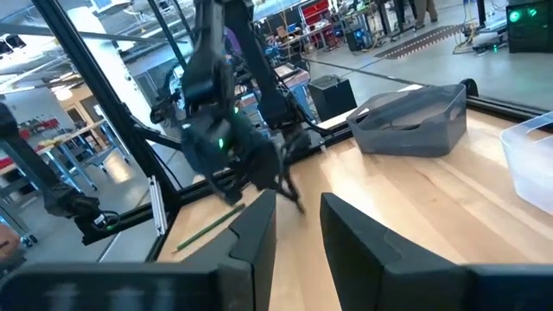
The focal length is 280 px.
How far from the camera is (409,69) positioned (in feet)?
12.01

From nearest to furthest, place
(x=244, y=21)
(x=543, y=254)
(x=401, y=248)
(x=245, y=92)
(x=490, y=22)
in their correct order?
(x=401, y=248) < (x=543, y=254) < (x=244, y=21) < (x=245, y=92) < (x=490, y=22)

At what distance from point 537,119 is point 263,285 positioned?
0.42 m

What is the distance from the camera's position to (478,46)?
3.28 meters

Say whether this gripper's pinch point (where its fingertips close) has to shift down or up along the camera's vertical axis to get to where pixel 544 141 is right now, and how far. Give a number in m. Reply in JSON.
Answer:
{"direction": "up", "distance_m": 0.033}

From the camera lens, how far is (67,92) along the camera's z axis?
463.9 cm

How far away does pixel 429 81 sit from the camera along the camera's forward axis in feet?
10.02

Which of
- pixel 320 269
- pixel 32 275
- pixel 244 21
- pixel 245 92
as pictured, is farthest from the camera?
pixel 245 92

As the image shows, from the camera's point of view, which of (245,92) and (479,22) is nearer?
(245,92)

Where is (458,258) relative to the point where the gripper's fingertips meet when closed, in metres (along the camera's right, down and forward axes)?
(0.193, 0.099, 0.198)

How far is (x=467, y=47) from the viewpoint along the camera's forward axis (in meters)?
3.46

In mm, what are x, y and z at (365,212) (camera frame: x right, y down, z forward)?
(140, 92, 434)

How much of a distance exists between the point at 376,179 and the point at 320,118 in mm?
2203

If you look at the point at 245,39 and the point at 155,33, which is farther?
the point at 155,33

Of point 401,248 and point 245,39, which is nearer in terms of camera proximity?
point 401,248

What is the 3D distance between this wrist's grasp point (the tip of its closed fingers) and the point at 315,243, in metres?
0.33

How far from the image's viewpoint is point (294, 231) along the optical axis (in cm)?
46.0

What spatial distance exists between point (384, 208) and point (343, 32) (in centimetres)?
565.4

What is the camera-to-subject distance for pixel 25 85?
440.0cm

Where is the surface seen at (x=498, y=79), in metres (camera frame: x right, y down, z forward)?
(2.005, -0.661, 2.480)

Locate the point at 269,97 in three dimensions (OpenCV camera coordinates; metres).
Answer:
(-0.014, -0.128, 0.645)

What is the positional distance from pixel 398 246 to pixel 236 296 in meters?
0.04

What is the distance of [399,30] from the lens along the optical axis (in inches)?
203.34

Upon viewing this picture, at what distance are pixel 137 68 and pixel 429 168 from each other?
5.05 m

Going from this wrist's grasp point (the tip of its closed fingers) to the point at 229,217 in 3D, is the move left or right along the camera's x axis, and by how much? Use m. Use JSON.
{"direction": "left", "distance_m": 0.107}

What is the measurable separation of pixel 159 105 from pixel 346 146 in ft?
5.32

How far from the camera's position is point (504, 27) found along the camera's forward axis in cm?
315.0
